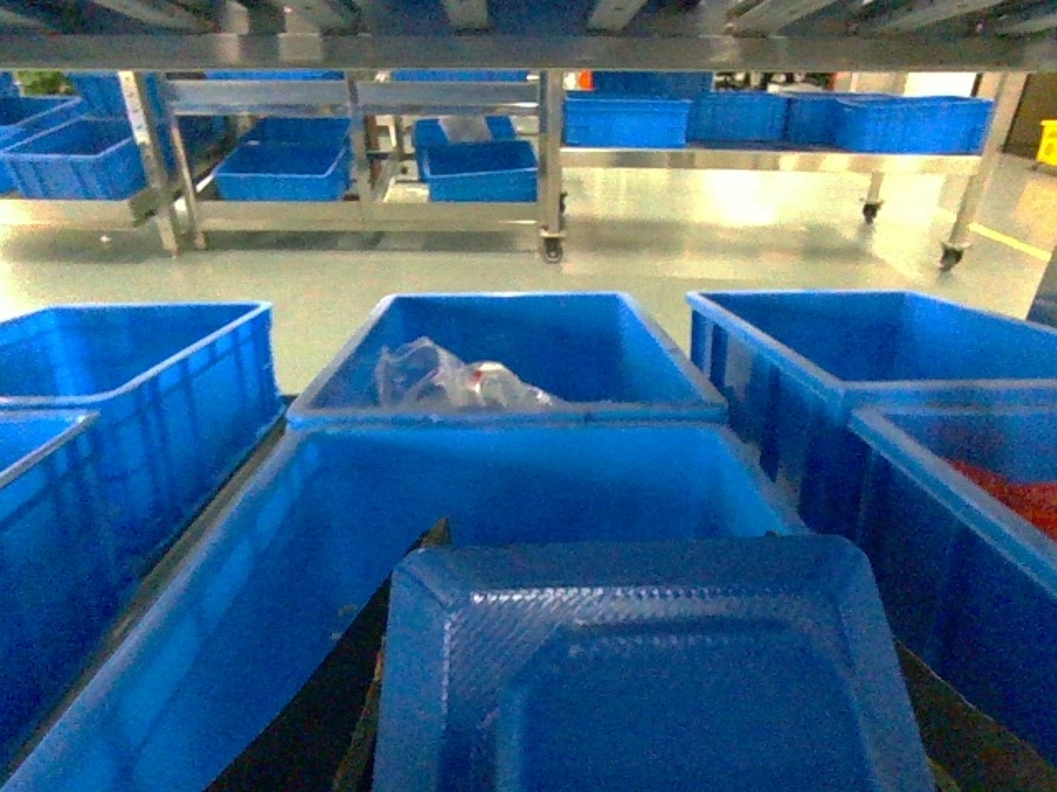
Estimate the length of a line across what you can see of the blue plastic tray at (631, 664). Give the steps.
True size ≈ 4.9 cm
Edges: (385, 664), (897, 664)
Size in pixels = 897 - 385 = 512 px
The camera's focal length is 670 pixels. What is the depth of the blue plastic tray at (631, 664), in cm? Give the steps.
Distance = focal length × true size / size in pixels = 670 × 4.9 / 512 = 6.4 cm
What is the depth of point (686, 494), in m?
0.511
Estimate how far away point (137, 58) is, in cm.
75.7
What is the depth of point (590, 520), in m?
0.523
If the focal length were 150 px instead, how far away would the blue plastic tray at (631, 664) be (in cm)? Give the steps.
Distance = focal length × true size / size in pixels = 150 × 4.9 / 512 = 1.4 cm
